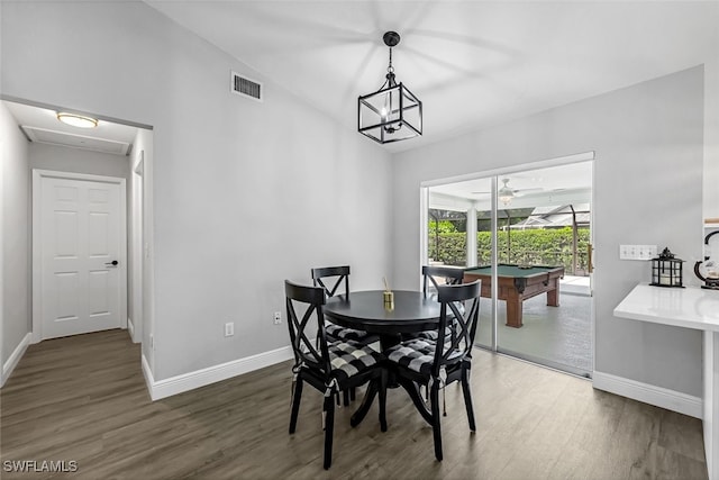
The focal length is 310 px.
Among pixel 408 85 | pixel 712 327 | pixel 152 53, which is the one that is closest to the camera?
pixel 712 327

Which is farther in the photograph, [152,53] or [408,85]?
[408,85]

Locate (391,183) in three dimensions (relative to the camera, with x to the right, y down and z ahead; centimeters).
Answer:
(47, -83, 463)

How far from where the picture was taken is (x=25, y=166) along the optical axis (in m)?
3.70

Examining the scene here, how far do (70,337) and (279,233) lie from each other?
10.8 ft

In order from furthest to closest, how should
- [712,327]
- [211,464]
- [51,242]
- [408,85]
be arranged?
[51,242] → [408,85] → [211,464] → [712,327]

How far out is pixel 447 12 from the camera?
7.13ft

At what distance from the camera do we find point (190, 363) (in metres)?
2.72

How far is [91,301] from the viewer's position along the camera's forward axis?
4332mm

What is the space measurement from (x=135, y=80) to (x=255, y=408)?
2.71m

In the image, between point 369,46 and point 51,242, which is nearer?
point 369,46

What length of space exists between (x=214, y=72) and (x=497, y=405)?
372 cm

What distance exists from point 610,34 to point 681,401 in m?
2.69

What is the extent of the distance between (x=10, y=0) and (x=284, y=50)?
5.77 feet

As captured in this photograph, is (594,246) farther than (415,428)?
Yes

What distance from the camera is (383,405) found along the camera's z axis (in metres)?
2.15

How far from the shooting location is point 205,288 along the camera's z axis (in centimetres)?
282

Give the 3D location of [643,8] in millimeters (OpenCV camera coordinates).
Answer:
(1752, -1429, 1939)

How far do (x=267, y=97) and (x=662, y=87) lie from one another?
3.41 m

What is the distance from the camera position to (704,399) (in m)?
1.88

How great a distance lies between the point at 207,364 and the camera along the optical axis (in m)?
2.82

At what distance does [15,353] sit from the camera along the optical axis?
3203 mm

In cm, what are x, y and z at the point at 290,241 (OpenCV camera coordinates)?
(-75, 1, 342)
